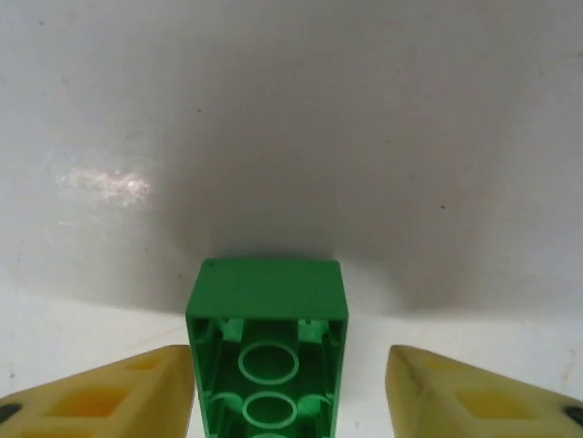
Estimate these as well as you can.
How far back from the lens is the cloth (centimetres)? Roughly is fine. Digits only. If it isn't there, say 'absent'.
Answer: absent
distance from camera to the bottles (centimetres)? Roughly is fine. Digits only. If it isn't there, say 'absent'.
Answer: absent
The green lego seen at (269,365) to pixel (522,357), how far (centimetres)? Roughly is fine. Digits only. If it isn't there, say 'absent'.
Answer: 8
